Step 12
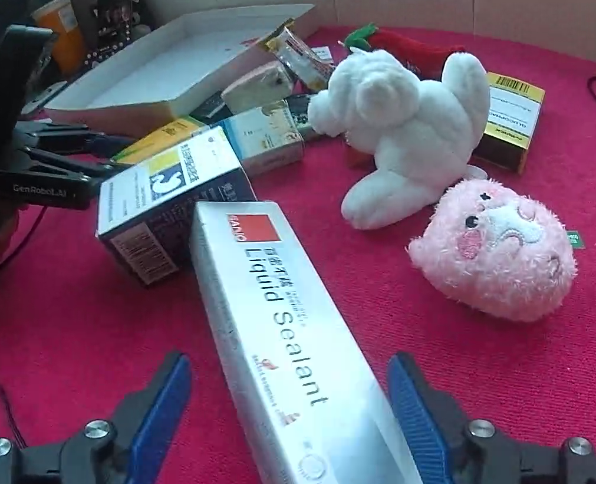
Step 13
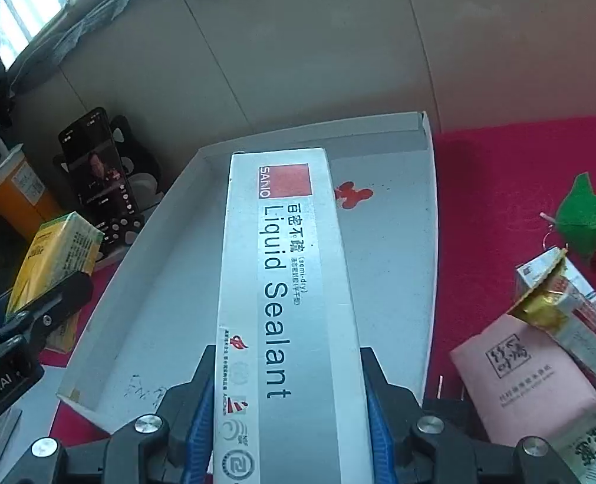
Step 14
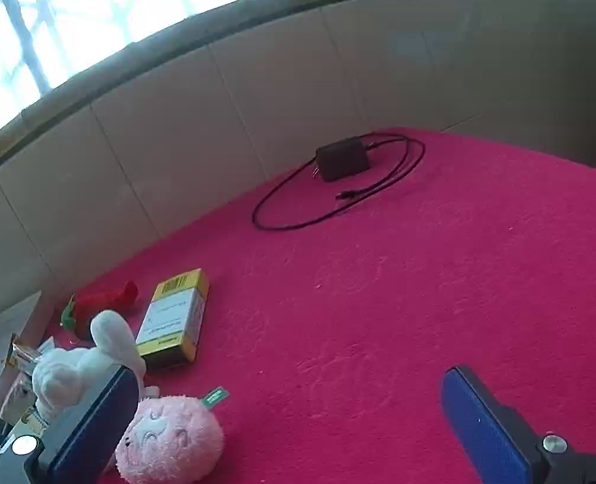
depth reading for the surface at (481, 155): 15.4 inches
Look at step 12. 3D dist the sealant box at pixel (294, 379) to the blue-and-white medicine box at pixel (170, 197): 4.1 inches
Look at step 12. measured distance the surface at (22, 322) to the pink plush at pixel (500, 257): 11.0 inches
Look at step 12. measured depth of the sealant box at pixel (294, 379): 4.2 inches
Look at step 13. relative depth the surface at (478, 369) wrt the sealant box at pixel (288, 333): 1.8 inches
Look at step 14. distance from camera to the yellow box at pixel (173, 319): 12.0 inches
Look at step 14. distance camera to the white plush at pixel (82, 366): 8.6 inches
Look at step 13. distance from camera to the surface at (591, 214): 6.5 inches
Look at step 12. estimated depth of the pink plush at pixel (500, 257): 5.0 inches
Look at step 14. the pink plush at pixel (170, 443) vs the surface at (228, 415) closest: the pink plush at pixel (170, 443)
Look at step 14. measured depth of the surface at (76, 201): 19.3 inches
